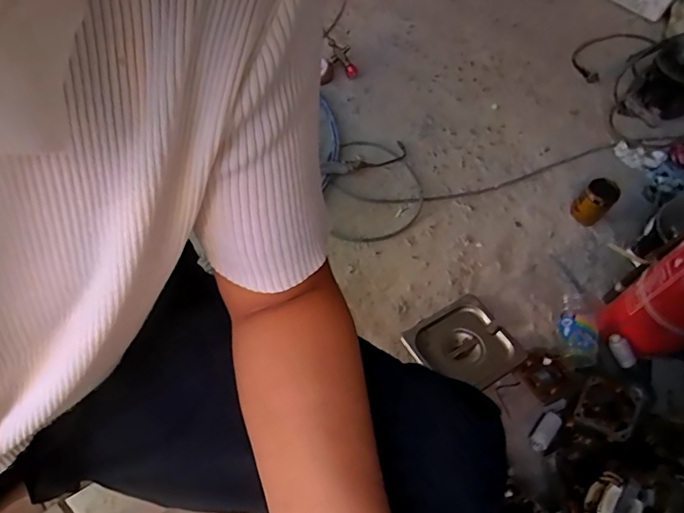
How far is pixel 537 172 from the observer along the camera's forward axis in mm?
1135

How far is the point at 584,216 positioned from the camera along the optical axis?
102.6 cm

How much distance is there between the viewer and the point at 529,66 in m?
1.283

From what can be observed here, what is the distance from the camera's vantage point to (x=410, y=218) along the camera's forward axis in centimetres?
101.2

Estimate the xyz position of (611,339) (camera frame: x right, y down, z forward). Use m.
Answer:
(0.466, 0.144, 0.831)

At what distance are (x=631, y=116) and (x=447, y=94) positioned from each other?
18.51 inches

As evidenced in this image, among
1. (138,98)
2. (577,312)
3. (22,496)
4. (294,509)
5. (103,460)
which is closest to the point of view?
(138,98)

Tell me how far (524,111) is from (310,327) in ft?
3.703

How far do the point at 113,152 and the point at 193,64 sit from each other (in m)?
0.047

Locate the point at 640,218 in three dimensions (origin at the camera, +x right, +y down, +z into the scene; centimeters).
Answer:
(65.7, -8.3, 105.7)

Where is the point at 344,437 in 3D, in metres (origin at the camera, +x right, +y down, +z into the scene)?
(0.002, 0.102, 0.269)

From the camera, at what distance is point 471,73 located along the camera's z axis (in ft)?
4.145

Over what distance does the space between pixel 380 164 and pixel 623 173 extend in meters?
0.573

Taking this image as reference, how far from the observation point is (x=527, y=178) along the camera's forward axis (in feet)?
3.673

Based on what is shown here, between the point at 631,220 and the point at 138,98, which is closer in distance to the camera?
the point at 138,98

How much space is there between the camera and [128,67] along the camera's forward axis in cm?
18.0

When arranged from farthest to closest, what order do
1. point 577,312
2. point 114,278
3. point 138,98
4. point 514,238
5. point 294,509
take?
point 514,238
point 577,312
point 294,509
point 114,278
point 138,98

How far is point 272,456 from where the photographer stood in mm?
277

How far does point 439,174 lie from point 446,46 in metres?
0.457

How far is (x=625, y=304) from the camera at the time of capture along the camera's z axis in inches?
33.18

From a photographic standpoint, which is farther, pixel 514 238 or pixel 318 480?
pixel 514 238

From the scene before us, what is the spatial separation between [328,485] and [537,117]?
45.88 inches

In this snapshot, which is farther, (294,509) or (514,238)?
(514,238)
